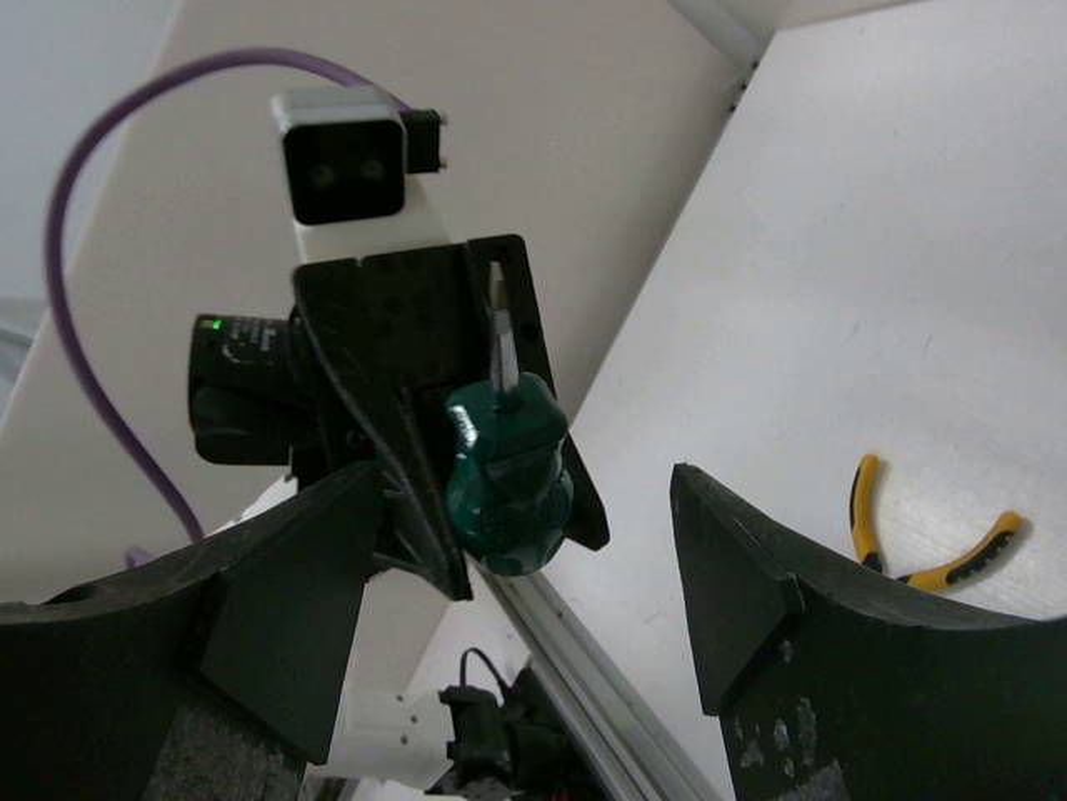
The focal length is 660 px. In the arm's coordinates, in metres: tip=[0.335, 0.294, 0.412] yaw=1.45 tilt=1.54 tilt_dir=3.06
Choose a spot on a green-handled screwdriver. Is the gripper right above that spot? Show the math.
Green-handled screwdriver: pixel (509, 488)
Where the gripper would land: (522, 479)
Error right in the image ≈ -0.006 m
Error up in the image ≈ 0.001 m
Image right, in the arm's axes = (cos(yaw), sin(yaw)) = (cos(1.45), sin(1.45)) = (0.121, 0.993)
Image up, in the arm's axes = (-sin(yaw), cos(yaw)) = (-0.993, 0.121)
Move = error right × image right + error up × image up = -0.006 × (0.121, 0.993) + 0.001 × (-0.993, 0.121) = (-0.002, -0.006) m
Goal = tip + move = (0.335, 0.294) + (-0.002, -0.006) = (0.333, 0.288) m
Distance to move = √((-0.002)² + (-0.006)²) = 0.006 m
Lined up (within 0.02 m)? 0.006 < 0.02, so yes
